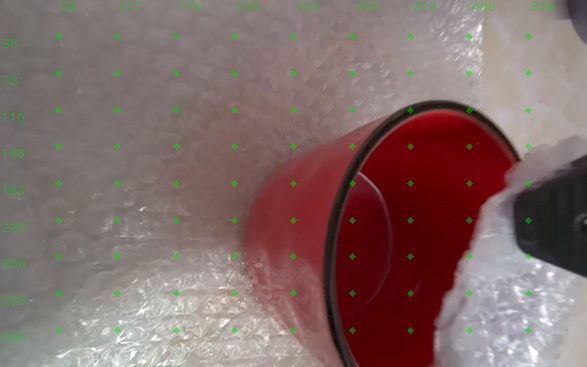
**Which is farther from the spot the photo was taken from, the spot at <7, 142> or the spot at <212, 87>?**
The spot at <212, 87>

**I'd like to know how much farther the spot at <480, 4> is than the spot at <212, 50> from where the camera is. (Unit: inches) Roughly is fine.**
Approx. 3 in

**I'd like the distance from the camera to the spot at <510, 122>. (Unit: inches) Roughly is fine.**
Approx. 10 in

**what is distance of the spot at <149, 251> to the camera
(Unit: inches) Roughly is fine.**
Approx. 6 in

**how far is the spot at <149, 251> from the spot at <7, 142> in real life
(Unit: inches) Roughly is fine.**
Approx. 2 in

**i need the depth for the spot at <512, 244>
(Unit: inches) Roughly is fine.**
Approx. 4 in

